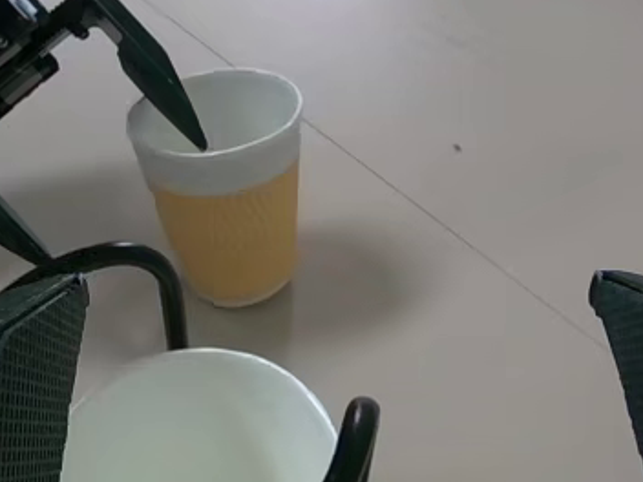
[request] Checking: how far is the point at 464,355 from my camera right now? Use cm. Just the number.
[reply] 31.1
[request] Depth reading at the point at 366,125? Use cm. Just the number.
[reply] 43.2
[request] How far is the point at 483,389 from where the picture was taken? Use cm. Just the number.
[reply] 29.8
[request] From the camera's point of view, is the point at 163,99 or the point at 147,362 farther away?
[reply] point at 163,99
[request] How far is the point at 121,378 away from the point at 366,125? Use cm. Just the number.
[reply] 28.7
